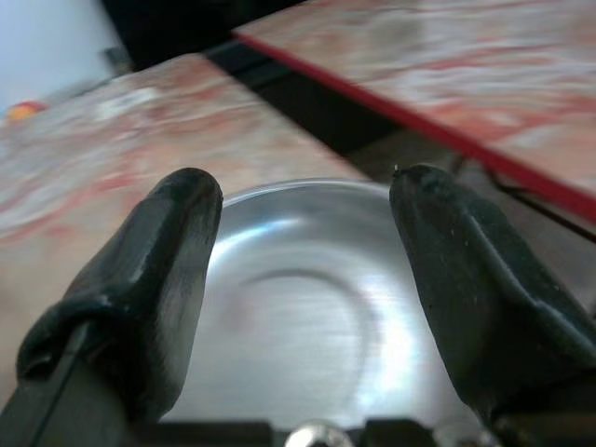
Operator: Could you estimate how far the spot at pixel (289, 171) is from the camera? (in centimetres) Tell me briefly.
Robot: I'd estimate 31.3 centimetres.
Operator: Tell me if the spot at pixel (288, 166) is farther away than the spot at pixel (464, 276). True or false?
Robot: true
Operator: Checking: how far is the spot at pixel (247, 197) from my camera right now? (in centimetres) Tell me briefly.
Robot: 22.2 centimetres or so.
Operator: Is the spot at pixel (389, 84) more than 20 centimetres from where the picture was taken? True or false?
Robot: true
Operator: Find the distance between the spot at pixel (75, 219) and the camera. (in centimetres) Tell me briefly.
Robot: Looks like 33.0 centimetres.
